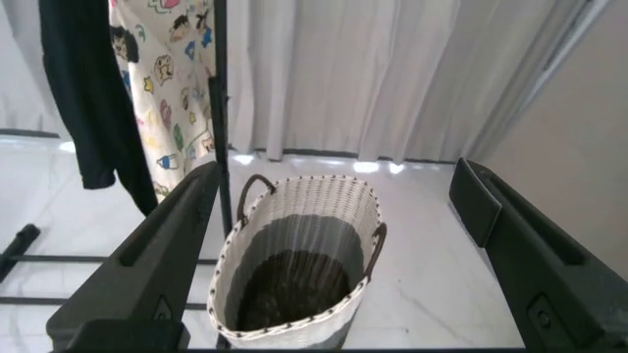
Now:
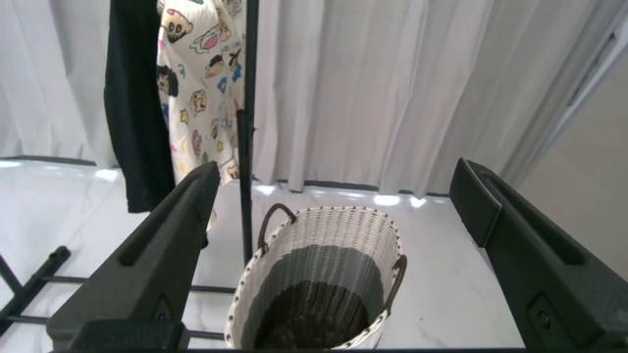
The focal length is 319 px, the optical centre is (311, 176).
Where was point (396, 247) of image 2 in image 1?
[376, 215]
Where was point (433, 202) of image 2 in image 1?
[411, 168]
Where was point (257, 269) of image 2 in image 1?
[237, 241]
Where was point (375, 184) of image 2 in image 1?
[354, 151]
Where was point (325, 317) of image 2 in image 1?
[307, 283]
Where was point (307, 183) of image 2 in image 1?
[286, 152]
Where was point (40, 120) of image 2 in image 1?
out of view
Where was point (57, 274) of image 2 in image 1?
[27, 253]
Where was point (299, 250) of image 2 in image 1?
[280, 220]
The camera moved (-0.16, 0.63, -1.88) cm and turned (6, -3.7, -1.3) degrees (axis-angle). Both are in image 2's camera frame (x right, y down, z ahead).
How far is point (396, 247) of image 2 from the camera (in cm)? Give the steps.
Same point in image 1: (376, 215)
Lens distortion: small
Without the rotation = (376, 215) rotated by (-6, 3.7, 1.3) degrees = (398, 252)
Parallax in y = 252 - 247 = 5 px, too small to triangulate
Estimated depth ≈ 79.0 cm
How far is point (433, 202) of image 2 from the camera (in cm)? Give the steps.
Same point in image 1: (411, 168)
Lens distortion: small
Without the rotation = (411, 168) rotated by (-6, 3.7, 1.3) degrees = (434, 204)
Parallax in y = 204 - 202 = 2 px, too small to triangulate
Estimated depth ≈ 171.2 cm
